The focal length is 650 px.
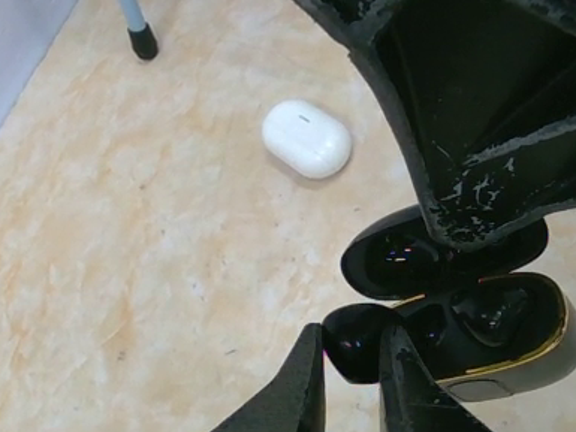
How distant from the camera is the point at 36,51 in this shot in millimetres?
647

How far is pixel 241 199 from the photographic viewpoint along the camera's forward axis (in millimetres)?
433

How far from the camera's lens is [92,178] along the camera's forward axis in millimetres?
518

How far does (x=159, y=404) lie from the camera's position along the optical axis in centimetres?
39.3

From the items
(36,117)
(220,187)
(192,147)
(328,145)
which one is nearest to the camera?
(328,145)

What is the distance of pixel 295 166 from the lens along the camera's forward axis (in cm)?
40.3

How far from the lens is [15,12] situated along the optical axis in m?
0.636

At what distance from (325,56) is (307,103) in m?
0.054

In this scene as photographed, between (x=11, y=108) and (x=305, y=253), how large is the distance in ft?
1.204

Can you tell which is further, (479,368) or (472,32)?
(479,368)

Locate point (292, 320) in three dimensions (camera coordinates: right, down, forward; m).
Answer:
(0.003, 0.061, 0.373)

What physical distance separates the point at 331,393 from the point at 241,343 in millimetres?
69

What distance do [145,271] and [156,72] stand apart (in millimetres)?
176

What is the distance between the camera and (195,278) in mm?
423

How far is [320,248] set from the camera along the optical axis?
0.384m

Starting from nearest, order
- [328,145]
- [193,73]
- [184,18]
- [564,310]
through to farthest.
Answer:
[564,310] < [328,145] < [193,73] < [184,18]

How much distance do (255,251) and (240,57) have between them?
0.540 ft

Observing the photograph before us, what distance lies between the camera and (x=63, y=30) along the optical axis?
63.2cm

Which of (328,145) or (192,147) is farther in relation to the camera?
(192,147)

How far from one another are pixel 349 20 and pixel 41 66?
0.599m

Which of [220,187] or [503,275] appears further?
[220,187]

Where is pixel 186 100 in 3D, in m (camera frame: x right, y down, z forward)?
(-0.075, -0.086, 0.503)

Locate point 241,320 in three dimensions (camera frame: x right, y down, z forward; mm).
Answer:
(-27, 63, 391)
